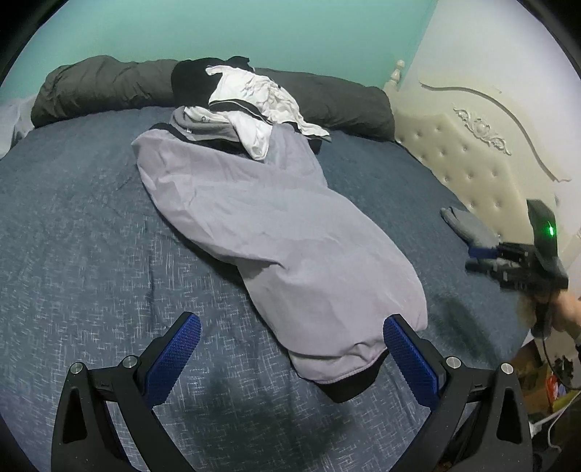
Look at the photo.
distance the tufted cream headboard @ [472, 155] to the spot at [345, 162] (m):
0.675
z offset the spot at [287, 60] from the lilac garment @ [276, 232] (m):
0.607
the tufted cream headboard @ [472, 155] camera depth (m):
0.719
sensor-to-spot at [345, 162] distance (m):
0.706
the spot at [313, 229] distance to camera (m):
0.280
